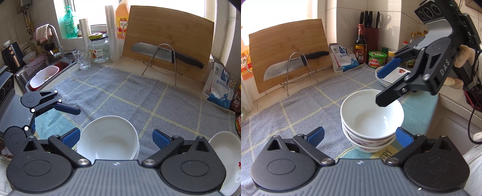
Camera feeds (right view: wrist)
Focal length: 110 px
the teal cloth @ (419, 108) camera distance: 32.2 centimeters
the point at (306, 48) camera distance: 38.6 centimeters
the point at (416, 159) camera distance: 5.3 centimeters
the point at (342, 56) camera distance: 52.4 centimeters
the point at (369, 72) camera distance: 53.8 centimeters
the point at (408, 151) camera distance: 6.9 centimeters
